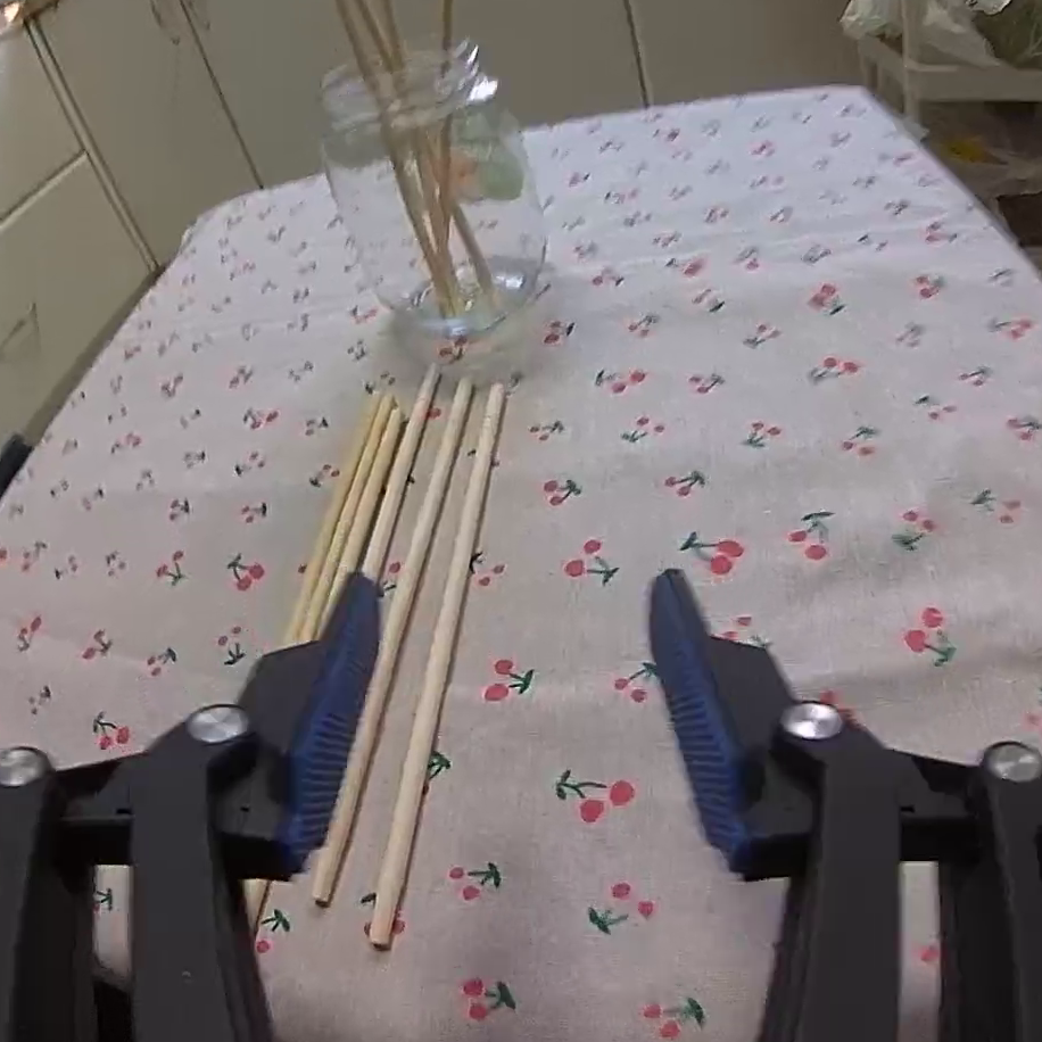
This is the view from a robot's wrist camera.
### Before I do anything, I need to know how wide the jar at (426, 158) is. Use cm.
Approx. 8.1 cm.

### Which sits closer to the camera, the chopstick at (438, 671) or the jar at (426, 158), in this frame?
The chopstick.

